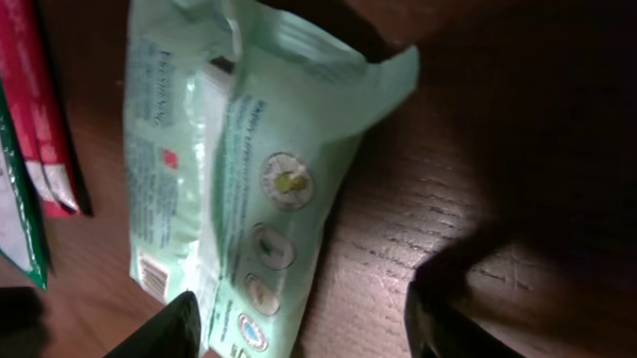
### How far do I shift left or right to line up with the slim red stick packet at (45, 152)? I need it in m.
left: 0.121

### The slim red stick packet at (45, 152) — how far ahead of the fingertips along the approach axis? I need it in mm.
86

